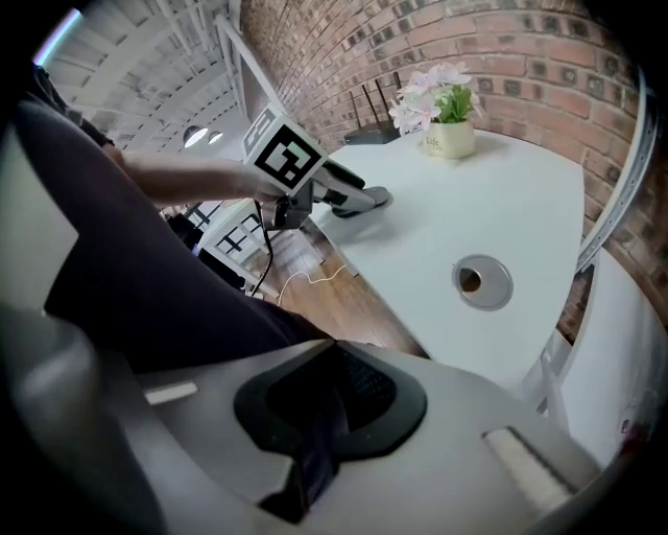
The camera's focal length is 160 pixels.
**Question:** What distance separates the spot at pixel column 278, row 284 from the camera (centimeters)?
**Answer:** About 143.6 cm

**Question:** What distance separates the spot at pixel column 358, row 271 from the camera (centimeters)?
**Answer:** About 20.4 cm

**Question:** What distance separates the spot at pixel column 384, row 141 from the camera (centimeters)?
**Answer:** About 44.4 cm

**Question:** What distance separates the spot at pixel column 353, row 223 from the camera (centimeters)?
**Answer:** About 26.3 cm

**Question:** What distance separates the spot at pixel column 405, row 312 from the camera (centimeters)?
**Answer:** About 14.7 cm

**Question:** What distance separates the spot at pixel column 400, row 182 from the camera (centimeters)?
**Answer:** About 28.2 cm

